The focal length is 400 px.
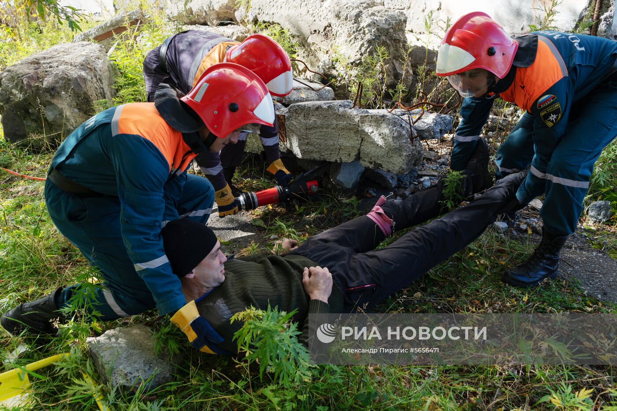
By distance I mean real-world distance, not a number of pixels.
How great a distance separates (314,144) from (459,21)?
5.57 ft

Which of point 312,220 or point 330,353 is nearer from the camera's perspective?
point 330,353

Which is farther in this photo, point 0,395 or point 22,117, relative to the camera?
point 22,117

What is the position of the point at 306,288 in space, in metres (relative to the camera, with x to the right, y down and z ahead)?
(-0.01, 0.50, 2.37)

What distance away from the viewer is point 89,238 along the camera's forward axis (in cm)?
238

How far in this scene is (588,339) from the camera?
241 centimetres

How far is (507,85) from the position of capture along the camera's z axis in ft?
8.85

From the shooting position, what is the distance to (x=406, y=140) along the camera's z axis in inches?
134

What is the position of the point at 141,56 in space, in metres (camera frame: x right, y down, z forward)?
(-2.26, -2.01, 5.38)

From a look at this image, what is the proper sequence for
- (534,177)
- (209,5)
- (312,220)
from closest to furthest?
1. (534,177)
2. (312,220)
3. (209,5)

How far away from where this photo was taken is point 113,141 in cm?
201

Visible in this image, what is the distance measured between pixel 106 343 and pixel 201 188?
1.26 m

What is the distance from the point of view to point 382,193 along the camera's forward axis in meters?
3.94

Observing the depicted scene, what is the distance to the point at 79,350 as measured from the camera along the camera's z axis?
2.24m

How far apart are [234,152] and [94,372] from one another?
2.38 m

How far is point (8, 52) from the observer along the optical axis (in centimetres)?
763

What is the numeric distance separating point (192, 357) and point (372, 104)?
329cm

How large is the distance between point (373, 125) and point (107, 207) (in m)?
2.25

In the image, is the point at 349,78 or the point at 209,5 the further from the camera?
the point at 209,5

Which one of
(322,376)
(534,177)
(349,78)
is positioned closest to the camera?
(322,376)

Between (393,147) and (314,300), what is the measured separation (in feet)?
5.61

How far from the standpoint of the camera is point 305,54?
17.7 feet

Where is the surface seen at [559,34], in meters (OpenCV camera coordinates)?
(1.73, -1.18, 2.74)
